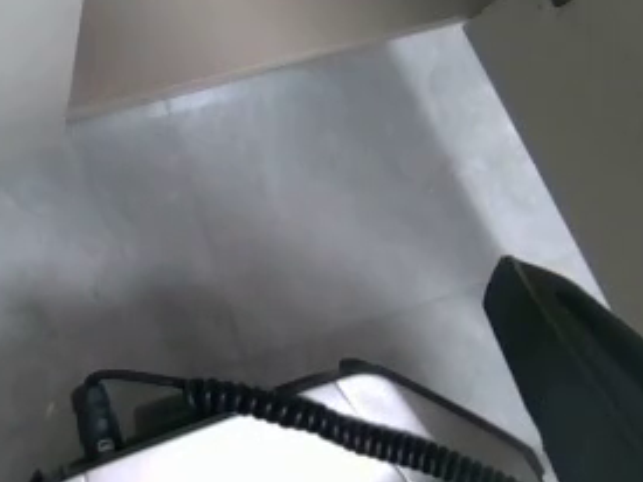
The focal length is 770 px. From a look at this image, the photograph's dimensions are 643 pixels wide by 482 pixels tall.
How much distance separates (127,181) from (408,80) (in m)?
0.32

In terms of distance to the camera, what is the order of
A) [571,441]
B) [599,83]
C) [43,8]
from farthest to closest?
[599,83]
[43,8]
[571,441]

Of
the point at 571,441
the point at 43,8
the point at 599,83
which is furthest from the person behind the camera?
the point at 599,83

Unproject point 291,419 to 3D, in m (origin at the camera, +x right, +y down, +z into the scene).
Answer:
(-0.019, 0.108, 0.461)

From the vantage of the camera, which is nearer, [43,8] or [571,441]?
[571,441]

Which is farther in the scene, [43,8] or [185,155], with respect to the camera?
[185,155]

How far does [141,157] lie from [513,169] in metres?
0.41

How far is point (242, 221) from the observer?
753mm

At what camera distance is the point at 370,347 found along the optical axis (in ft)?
2.61

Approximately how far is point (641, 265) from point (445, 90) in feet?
0.95

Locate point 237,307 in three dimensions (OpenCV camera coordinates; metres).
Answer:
(-0.083, 0.064, 0.739)

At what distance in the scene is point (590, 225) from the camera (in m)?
0.72

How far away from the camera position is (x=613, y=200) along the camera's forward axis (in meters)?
0.68

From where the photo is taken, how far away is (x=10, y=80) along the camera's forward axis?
422 mm

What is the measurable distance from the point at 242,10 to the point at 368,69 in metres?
0.31

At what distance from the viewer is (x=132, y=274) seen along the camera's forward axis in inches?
27.47

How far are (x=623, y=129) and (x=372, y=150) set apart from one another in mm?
252

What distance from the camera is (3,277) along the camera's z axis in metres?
0.65

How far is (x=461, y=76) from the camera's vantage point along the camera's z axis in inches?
34.68

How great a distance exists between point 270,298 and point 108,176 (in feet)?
0.64

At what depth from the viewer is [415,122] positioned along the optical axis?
85.1cm

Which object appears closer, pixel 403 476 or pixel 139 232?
pixel 403 476

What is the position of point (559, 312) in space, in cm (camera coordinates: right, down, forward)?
(3.5, 1.1, 12.7)
